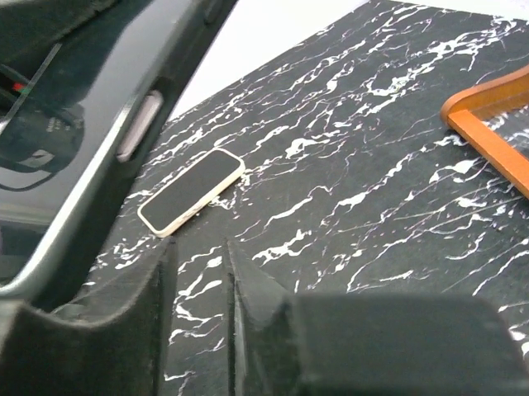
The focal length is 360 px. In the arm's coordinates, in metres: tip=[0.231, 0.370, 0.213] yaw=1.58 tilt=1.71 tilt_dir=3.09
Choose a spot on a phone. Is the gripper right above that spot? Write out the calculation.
Phone: at (214, 172)
Going straight down, the gripper lands at: (197, 243)
Gap right in the image ≈ -0.061 m (as if seen from straight overhead; perspective puts the point's pixel right of the landing spot)
Gap up in the image ≈ 0.296 m
Image right, in the arm's axes = (cos(yaw), sin(yaw)) = (cos(1.58), sin(1.58)) = (-0.009, 1.000)
Image up, in the arm's axes = (-sin(yaw), cos(yaw)) = (-1.000, -0.009)
Move = gap right × image right + gap up × image up = -0.061 × (-0.009, 1.000) + 0.296 × (-1.000, -0.009) = (-0.295, -0.064) m
New position = tip + move = (0.231, 0.370) + (-0.295, -0.064) = (-0.064, 0.306) m
Distance to move = √((-0.295)² + (-0.064)²) = 0.302 m
Lined up (within 0.02 m)? 0.302 ≥ 0.02, so no
